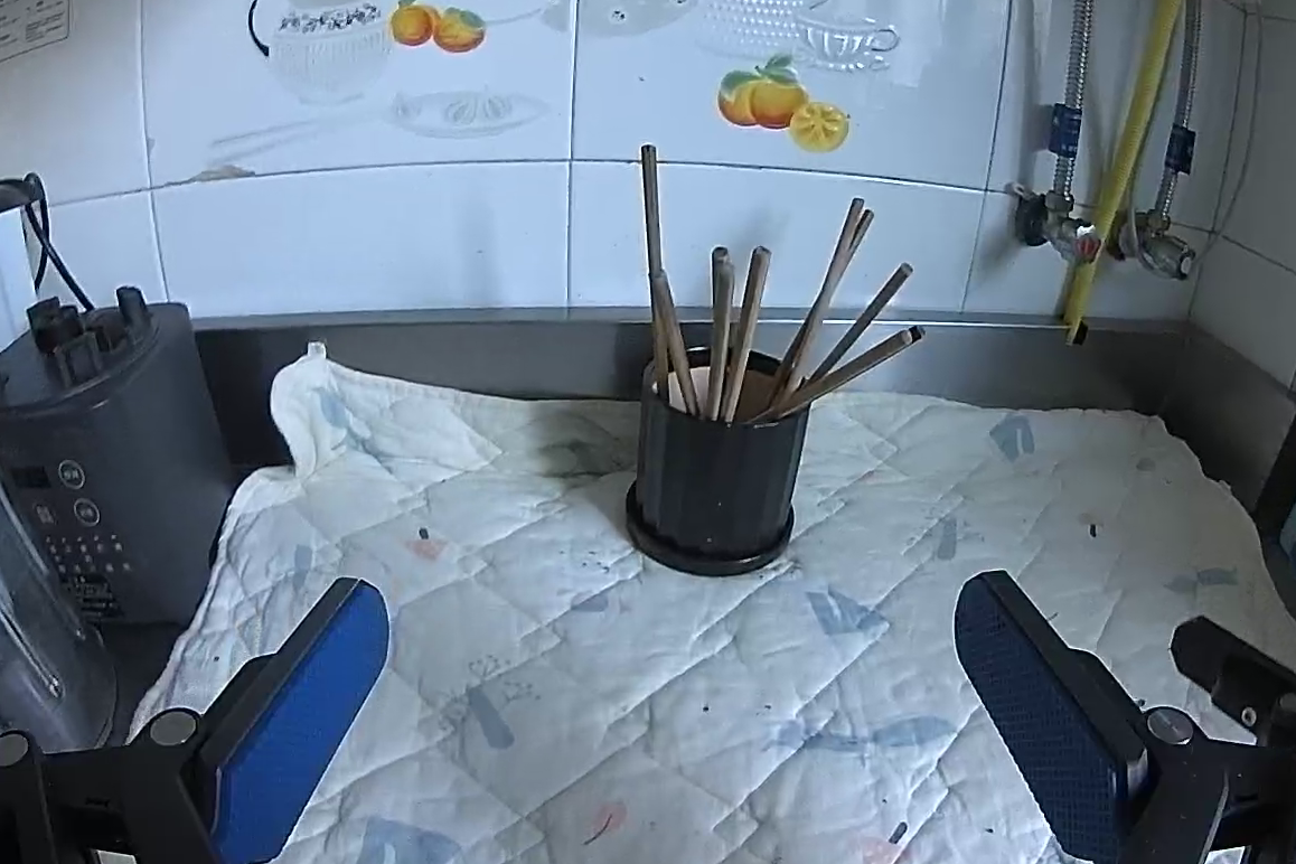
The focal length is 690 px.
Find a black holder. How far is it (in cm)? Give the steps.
Position in the image: (707, 507)
Edge pixels: (637, 464), (793, 487)
Size in the image = √((793 - 637)² + (487 - 464)²) = 158 px
True size ≈ 9.7 cm
Distance = focal length × true size / size in the image = 690 × 9.7 / 158 = 42.4 cm
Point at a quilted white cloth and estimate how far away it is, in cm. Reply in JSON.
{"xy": [626, 805], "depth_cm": 27.1}
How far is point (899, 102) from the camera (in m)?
0.47
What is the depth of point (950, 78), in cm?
46.2
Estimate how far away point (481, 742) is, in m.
0.29
